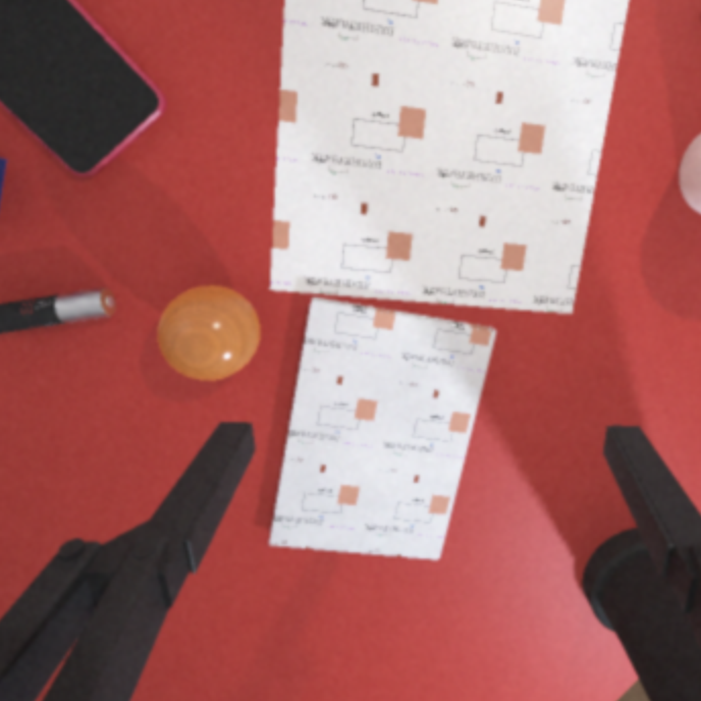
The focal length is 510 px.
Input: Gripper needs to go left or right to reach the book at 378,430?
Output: left
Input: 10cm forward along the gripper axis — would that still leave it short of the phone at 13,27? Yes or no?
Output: yes
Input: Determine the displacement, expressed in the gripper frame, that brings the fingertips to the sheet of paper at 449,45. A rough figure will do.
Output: right 1cm; up 12cm; forward 22cm
